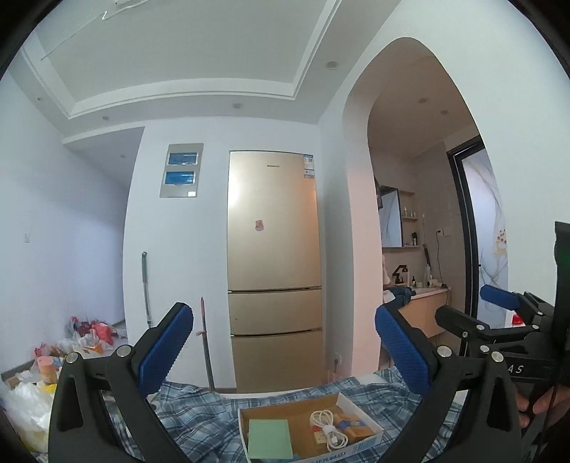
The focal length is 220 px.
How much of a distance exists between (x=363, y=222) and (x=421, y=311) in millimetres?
862

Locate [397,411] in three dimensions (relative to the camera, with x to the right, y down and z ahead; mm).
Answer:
(254, 388, 332)

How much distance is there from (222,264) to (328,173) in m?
1.127

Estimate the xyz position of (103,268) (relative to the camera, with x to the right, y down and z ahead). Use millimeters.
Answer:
(-2719, 414, 2415)

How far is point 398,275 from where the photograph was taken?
1838 mm

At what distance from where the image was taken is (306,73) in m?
1.292

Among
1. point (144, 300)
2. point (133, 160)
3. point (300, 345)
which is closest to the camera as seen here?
point (300, 345)

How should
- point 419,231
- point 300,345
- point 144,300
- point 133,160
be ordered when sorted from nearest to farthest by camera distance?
point 300,345
point 144,300
point 419,231
point 133,160

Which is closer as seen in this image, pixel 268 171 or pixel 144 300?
pixel 268 171

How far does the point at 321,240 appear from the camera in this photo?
1.828m

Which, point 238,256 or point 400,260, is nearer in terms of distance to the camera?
point 238,256

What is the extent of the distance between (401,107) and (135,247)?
2.479 meters

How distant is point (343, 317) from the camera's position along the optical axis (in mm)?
1460

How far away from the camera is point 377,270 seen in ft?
4.576

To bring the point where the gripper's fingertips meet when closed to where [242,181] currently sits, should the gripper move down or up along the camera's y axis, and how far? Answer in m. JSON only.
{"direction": "up", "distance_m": 0.370}

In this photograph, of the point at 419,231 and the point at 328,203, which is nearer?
the point at 328,203

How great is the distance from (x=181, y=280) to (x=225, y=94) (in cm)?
155.5

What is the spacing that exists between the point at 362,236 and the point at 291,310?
68.0 cm

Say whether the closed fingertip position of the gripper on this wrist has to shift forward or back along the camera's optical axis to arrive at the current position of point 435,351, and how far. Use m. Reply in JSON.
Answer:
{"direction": "back", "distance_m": 0.063}

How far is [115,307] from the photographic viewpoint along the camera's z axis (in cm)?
259.1

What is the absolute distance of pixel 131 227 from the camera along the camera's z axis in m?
1.482

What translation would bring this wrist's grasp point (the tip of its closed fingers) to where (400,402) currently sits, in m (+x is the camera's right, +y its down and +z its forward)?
(0.270, 0.345, 0.222)

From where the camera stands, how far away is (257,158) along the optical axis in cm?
124.0

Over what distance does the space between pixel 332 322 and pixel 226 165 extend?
1548mm

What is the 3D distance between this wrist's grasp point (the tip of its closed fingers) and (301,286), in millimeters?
1093

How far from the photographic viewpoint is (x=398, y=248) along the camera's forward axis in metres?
1.948

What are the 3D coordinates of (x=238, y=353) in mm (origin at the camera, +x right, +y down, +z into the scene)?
(-257, 624, 1070)
